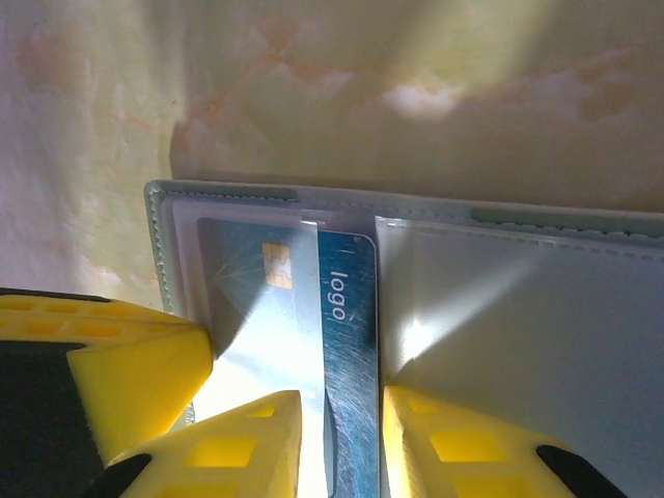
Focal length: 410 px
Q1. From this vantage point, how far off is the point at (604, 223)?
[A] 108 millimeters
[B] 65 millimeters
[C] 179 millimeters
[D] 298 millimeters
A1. B

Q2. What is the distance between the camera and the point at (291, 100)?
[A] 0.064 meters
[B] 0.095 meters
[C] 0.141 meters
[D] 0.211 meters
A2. B

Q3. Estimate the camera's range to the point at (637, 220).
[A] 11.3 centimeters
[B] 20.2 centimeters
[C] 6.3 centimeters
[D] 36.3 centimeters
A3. C

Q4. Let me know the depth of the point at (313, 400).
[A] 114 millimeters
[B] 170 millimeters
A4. A

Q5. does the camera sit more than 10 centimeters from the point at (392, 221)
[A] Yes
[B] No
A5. B

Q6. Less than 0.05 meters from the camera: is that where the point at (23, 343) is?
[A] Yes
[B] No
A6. B

